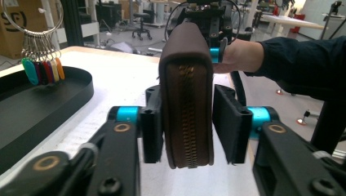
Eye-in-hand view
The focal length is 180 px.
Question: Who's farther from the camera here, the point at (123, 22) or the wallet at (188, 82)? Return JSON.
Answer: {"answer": "point at (123, 22)"}

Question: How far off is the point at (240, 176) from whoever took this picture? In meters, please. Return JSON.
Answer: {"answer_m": 0.223}

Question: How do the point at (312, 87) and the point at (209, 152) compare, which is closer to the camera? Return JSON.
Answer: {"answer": "point at (209, 152)"}

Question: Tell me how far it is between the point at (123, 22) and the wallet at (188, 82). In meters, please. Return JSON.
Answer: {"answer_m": 4.064}

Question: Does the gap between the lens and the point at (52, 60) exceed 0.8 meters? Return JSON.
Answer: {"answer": false}

